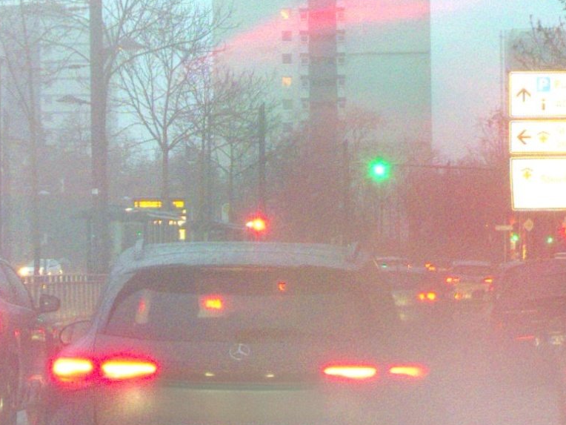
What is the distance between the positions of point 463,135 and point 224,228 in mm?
36174

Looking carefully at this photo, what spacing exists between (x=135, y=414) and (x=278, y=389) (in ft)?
1.97

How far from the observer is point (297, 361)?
10.4 m

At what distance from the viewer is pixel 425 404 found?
10515mm

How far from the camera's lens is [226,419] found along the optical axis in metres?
10.4

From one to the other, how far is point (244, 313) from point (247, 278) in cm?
32

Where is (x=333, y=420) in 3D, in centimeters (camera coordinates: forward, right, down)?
(1044, 21, 85)

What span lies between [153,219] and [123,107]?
48 centimetres

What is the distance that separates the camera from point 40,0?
159ft

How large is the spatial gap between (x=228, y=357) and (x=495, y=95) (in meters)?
36.2

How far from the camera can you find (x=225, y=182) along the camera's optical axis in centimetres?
1046

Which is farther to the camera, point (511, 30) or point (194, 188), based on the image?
point (511, 30)

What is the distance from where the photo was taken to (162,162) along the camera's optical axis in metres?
10.5

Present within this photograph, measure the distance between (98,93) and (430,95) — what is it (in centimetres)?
3608

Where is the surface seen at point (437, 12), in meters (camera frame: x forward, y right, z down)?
(46.36, 2.82, -3.61)

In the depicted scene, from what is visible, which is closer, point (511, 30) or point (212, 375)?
point (212, 375)

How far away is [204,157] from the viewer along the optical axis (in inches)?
414

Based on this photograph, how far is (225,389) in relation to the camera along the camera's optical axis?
34.2 feet

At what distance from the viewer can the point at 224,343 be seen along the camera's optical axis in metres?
10.5

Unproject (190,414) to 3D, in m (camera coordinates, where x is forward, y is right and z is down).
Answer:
(10.29, -0.38, 0.81)

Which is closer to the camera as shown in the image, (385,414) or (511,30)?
(385,414)
